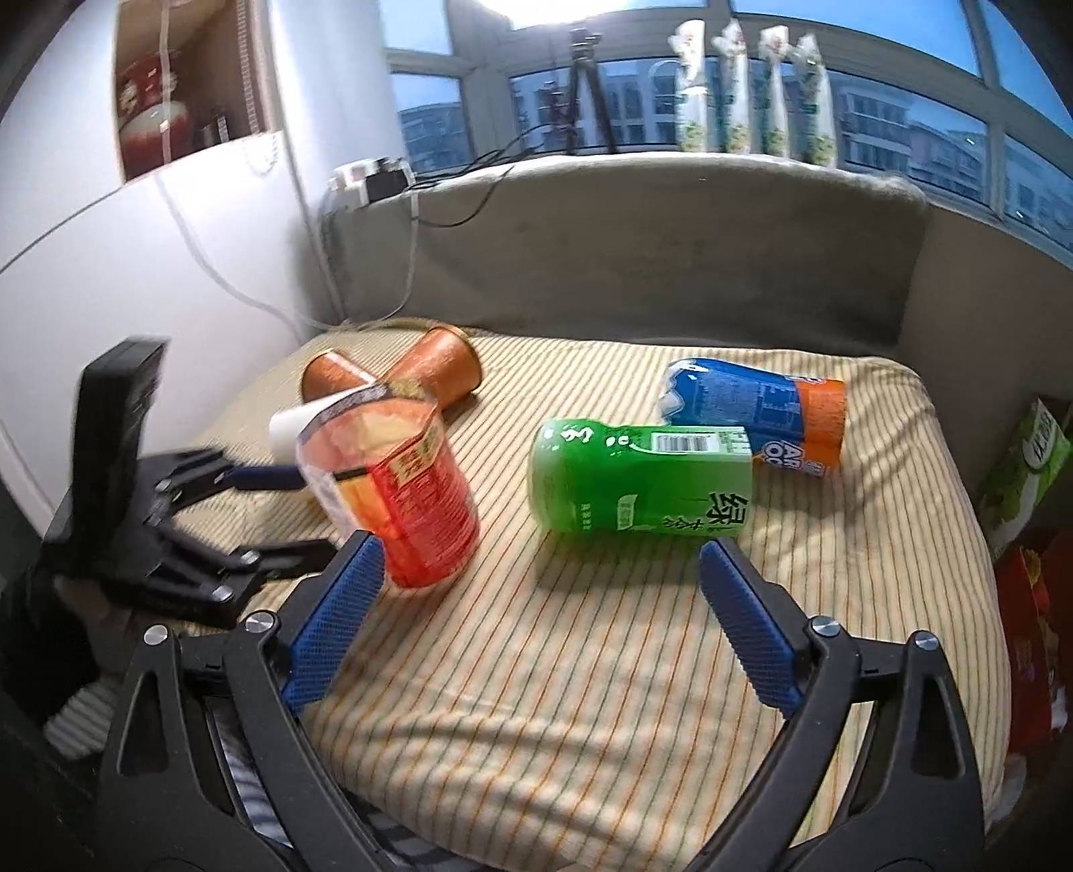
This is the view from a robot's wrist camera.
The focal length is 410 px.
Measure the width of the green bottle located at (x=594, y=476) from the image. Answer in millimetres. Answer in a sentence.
The real width of the green bottle located at (x=594, y=476) is roughly 55 millimetres.
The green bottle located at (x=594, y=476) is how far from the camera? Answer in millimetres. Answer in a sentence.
The distance between the lens and the green bottle located at (x=594, y=476) is 203 millimetres.
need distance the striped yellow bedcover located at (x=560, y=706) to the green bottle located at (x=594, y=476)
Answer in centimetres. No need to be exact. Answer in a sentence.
The segment joining the striped yellow bedcover located at (x=560, y=706) and the green bottle located at (x=594, y=476) has a length of 11 centimetres.
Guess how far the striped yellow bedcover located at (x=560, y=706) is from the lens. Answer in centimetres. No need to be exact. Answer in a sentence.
The depth of the striped yellow bedcover located at (x=560, y=706) is 16 centimetres.
